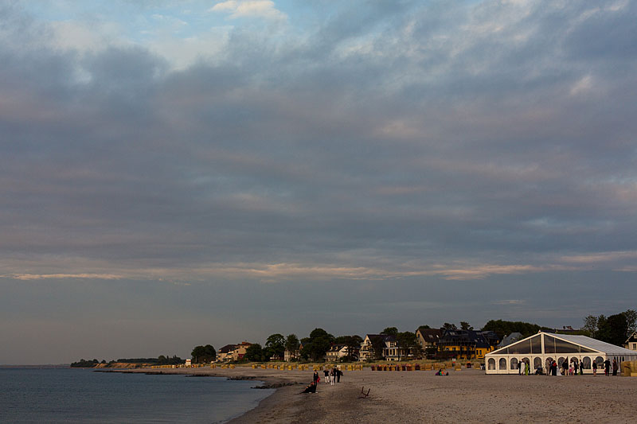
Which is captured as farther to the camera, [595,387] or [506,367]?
[506,367]

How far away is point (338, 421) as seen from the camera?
82.2ft

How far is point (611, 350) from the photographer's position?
52938 mm

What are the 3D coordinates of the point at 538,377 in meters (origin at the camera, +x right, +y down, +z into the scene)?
(19.23, 14.47, 48.56)

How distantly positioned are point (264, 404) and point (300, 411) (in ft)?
47.5

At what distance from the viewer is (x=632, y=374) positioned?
153ft

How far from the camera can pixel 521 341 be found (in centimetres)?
5544

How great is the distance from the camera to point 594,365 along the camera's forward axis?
51125 millimetres

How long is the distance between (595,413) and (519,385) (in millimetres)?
18537

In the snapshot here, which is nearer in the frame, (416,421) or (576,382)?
(416,421)

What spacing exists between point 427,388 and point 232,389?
45.9 m

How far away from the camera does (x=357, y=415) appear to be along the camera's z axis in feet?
87.2

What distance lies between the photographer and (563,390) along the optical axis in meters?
31.4

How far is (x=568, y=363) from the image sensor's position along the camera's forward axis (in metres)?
52.2

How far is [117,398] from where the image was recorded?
69.6m

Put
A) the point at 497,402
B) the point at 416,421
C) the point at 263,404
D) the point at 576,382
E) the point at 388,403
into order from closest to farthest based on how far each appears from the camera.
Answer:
the point at 416,421 → the point at 497,402 → the point at 388,403 → the point at 576,382 → the point at 263,404

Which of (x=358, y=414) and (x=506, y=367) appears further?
(x=506, y=367)

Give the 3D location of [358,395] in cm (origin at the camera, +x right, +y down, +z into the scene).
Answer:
(281, 1286, 3888)

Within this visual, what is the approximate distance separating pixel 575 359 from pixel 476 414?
34691 millimetres

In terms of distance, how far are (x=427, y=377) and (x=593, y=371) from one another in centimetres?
1570

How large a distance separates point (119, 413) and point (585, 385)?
36797 millimetres

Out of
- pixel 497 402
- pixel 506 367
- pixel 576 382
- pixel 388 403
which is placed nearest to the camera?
pixel 497 402

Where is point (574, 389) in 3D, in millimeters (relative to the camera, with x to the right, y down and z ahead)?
(14604, 10129, 31719)
